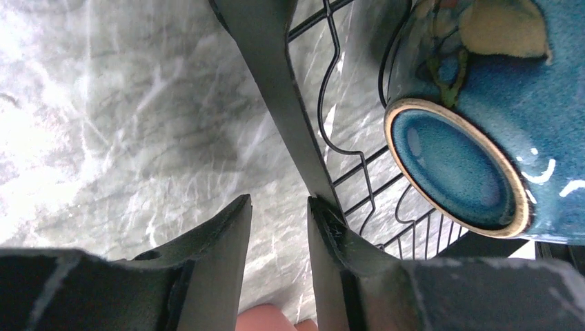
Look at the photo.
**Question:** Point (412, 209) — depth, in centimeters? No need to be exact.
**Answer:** approximately 31 cm

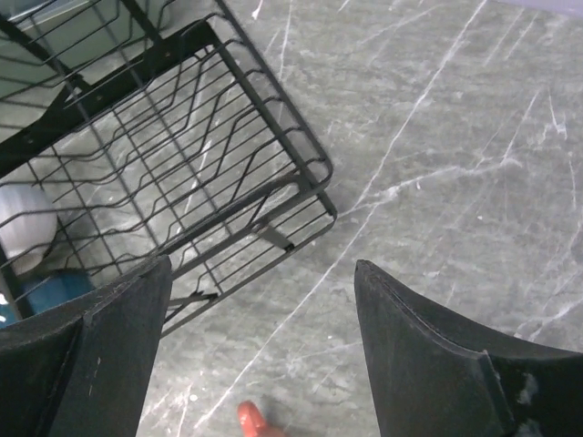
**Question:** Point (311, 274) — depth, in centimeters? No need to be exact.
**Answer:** approximately 46 cm

